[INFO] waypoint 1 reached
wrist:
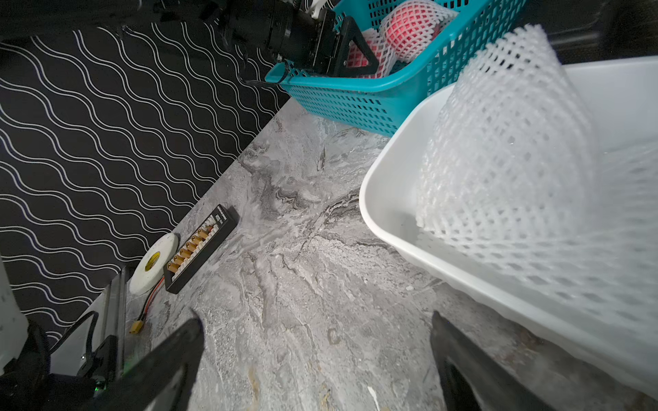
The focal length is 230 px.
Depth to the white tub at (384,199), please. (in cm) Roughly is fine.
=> 20
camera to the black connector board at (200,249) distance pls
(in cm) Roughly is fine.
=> 37
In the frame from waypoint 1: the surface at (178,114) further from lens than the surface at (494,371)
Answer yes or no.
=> yes
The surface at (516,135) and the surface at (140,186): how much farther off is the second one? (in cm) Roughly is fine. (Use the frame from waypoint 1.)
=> 39
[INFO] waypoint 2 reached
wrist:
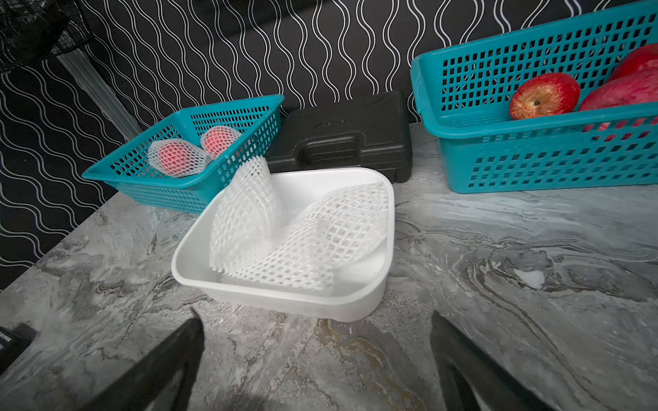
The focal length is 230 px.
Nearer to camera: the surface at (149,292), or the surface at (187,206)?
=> surface at (149,292)
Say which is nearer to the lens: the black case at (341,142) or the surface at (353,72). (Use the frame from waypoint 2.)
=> black case at (341,142)
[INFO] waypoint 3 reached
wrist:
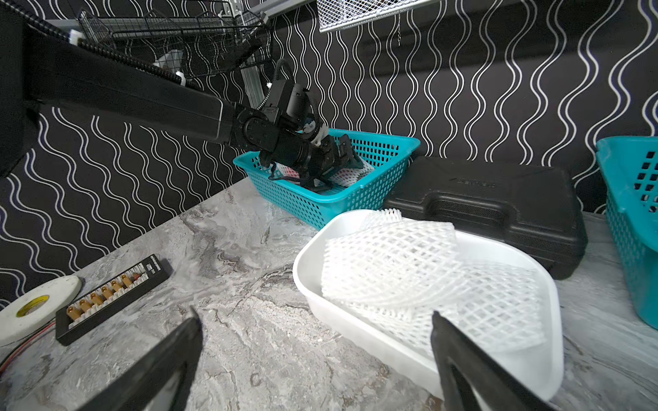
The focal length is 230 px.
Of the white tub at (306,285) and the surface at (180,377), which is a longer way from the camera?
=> white tub at (306,285)
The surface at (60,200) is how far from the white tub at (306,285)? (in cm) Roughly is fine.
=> 55
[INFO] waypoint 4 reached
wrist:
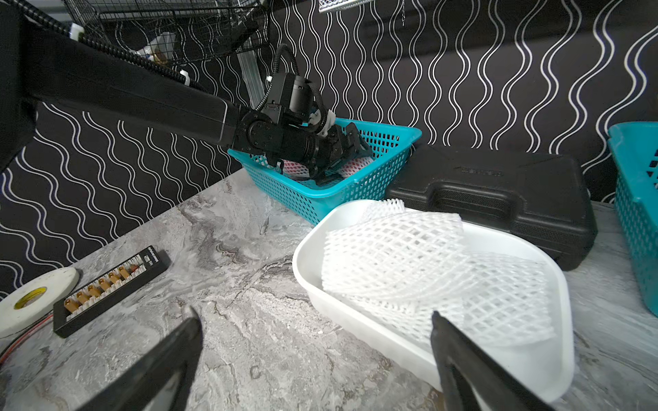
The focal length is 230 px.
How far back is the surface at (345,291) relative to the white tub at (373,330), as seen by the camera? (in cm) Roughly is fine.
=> 5
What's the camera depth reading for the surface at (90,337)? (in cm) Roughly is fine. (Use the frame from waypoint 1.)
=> 37
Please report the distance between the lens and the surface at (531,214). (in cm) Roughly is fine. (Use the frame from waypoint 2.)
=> 26
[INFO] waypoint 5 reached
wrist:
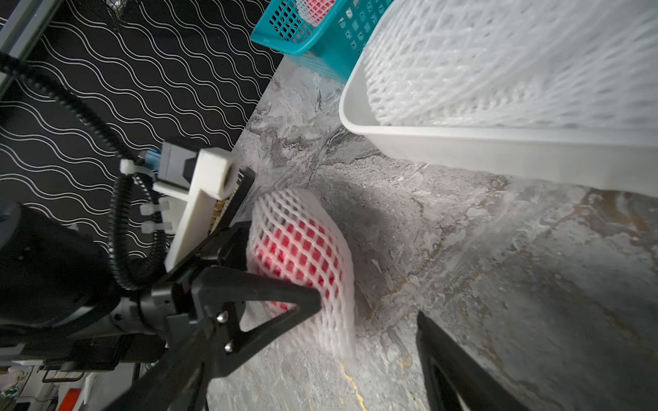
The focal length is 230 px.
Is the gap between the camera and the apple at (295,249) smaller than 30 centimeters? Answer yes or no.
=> yes
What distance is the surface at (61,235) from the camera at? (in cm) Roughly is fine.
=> 14
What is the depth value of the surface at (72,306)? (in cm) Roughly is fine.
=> 16
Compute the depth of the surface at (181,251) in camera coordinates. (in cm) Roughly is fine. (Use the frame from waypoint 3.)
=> 45
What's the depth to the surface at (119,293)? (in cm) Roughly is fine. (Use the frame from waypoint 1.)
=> 47
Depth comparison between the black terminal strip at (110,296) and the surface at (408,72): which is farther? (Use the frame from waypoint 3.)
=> surface at (408,72)
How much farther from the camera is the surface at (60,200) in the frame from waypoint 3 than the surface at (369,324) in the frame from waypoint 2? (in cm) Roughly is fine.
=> 24
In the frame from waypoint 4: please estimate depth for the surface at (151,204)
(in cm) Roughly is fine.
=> 59
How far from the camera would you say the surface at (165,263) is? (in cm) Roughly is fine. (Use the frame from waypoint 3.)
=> 43
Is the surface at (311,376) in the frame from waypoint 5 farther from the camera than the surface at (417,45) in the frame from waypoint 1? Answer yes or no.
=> no
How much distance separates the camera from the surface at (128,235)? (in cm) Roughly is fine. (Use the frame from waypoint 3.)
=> 57
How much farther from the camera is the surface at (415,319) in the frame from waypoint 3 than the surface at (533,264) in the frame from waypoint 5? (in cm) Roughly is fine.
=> 9
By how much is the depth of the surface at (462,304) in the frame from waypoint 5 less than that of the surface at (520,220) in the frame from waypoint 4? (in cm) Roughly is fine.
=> 12
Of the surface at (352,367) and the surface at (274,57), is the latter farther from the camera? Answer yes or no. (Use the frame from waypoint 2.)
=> yes
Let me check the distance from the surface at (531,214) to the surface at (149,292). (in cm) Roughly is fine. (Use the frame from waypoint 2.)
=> 49
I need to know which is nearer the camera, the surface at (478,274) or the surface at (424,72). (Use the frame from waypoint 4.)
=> surface at (478,274)
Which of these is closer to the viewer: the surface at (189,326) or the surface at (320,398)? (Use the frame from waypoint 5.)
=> surface at (189,326)
